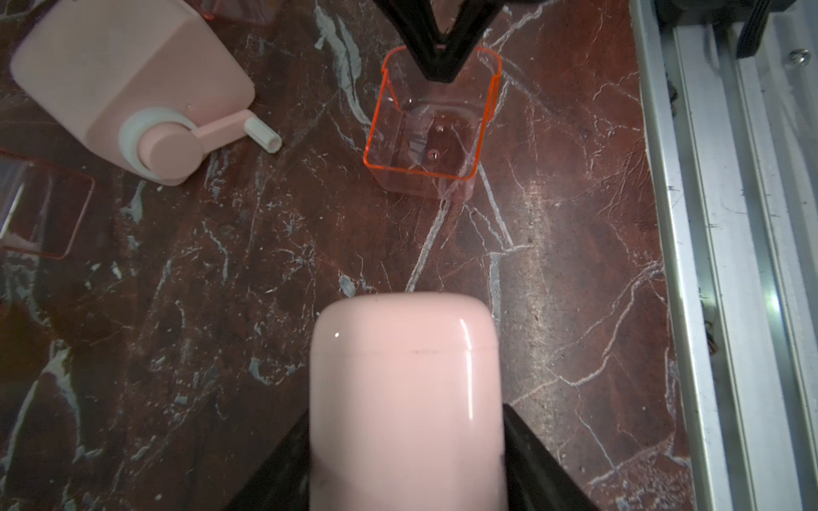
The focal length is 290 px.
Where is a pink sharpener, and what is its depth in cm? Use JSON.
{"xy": [129, 70], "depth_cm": 12.7}
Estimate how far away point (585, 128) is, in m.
0.167
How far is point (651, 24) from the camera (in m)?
0.175
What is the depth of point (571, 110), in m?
0.170
